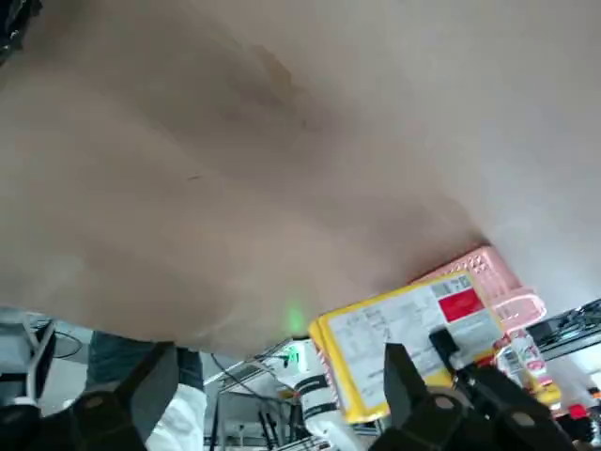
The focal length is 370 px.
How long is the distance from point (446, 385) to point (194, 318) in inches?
25.09

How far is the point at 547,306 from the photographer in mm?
1246

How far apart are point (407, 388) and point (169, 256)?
64.6cm

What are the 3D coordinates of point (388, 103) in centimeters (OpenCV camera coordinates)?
(12.3, -18.1, 51.9)

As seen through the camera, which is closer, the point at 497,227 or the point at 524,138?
the point at 524,138

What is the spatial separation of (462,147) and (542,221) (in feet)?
1.22

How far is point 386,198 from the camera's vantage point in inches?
26.50

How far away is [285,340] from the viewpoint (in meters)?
1.07

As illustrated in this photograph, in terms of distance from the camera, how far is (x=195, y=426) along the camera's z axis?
962 mm

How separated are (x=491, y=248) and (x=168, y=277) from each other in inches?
28.70

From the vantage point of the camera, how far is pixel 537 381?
3.628 ft

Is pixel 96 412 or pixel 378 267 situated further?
pixel 378 267

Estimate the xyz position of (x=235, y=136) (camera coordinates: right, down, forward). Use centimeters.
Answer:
(-9.5, -13.3, 51.6)

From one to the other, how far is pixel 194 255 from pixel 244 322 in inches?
12.32

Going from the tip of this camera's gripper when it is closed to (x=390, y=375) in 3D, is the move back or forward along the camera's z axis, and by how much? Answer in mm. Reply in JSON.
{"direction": "back", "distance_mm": 20}

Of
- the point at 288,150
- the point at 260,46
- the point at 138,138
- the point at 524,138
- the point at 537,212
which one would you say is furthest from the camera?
the point at 537,212

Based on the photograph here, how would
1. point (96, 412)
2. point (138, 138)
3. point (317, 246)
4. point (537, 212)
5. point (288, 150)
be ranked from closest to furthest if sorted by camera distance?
point (96, 412), point (138, 138), point (288, 150), point (317, 246), point (537, 212)

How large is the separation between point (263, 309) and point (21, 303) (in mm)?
502

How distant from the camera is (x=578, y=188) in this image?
0.75 meters

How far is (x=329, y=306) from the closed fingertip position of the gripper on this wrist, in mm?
817

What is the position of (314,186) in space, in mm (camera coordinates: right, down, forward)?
(20, -75, 617)

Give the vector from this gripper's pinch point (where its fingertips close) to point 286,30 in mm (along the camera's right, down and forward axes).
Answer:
(-9, -282, 263)

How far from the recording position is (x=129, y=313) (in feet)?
2.67

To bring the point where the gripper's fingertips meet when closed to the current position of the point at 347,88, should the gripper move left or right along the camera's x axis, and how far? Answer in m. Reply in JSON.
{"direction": "right", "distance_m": 0.070}

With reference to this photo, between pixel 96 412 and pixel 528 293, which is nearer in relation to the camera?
pixel 96 412

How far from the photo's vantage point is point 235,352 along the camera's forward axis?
1.07 metres

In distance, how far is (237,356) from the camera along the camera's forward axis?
43.24 inches
